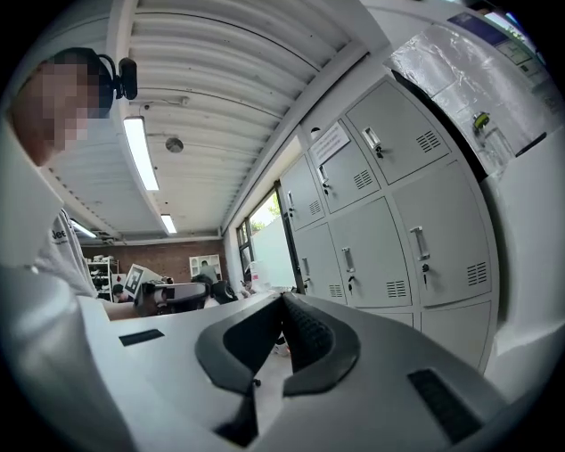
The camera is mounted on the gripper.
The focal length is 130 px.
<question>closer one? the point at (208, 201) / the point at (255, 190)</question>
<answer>the point at (255, 190)</answer>
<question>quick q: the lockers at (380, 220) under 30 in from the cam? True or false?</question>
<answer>true</answer>
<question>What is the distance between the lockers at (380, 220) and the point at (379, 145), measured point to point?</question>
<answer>approximately 11.7 in</answer>
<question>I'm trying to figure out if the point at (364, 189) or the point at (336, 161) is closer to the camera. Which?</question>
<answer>the point at (364, 189)</answer>
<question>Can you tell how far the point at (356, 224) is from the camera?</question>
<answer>approximately 20.6 in</answer>
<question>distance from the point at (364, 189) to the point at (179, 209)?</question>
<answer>approximately 148.0 in</answer>
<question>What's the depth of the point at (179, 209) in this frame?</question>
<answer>approximately 112.9 in</answer>
